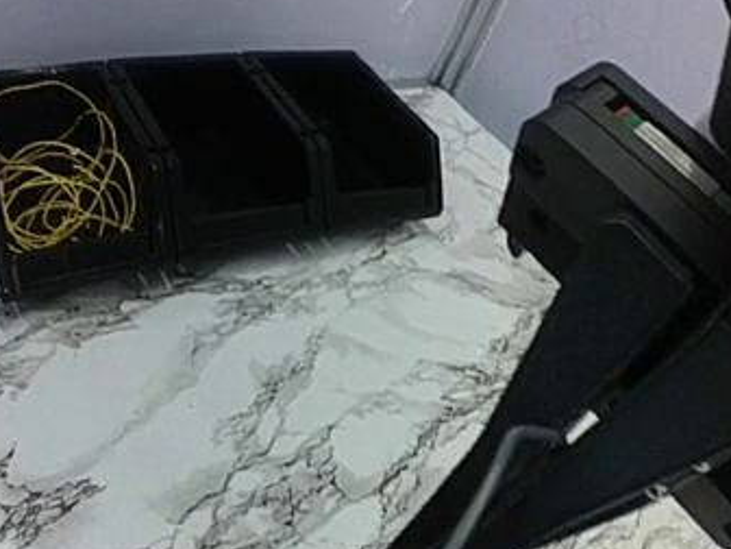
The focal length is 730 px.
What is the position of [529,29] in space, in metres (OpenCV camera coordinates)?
(0.188, -0.287, 0.812)

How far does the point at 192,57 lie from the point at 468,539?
1.752ft

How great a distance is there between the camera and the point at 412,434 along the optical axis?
0.472 m

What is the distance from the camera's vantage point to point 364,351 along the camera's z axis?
51.3cm

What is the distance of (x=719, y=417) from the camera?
4.23 inches

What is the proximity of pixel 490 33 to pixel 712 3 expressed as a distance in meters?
0.287

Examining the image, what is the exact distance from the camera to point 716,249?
0.118 meters

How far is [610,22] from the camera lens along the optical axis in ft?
2.408

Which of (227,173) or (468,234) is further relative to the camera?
(468,234)

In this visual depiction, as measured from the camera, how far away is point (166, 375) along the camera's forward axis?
0.445m

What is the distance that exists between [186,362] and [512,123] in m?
0.550

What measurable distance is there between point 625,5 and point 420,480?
0.548m

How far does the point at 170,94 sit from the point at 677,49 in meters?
0.494

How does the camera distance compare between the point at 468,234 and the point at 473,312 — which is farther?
the point at 468,234

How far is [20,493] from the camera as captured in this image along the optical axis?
356mm

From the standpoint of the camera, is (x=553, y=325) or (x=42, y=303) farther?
(x=42, y=303)

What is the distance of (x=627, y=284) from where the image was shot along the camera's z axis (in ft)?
0.383

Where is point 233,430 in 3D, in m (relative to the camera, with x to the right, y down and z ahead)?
(-0.080, 0.093, 0.433)

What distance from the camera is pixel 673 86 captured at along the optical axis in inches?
27.40

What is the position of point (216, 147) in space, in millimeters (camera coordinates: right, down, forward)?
(-127, -108, 610)

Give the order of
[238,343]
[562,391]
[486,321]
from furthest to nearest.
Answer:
[486,321] > [238,343] > [562,391]

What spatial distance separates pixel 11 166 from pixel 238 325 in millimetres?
193

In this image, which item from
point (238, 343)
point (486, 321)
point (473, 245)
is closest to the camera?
point (238, 343)
